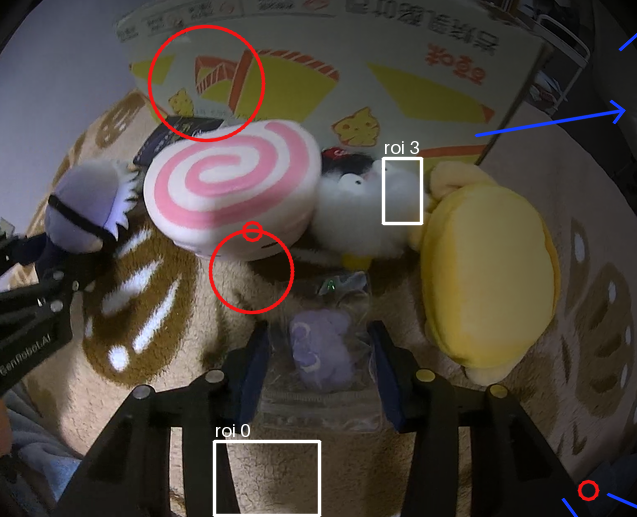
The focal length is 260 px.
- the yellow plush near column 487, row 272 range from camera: 85 mm
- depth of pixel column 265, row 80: 104 mm
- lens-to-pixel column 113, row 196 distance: 109 mm
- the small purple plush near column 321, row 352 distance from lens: 102 mm
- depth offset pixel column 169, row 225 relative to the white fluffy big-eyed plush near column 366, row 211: -20 mm
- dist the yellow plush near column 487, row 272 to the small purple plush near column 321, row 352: 76 mm
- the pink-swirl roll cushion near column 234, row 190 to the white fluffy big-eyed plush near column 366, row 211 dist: 55 mm
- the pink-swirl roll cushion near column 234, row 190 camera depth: 89 mm
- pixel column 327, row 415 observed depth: 99 mm
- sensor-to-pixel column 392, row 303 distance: 125 mm
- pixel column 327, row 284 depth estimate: 128 mm
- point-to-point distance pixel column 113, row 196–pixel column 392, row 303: 167 mm
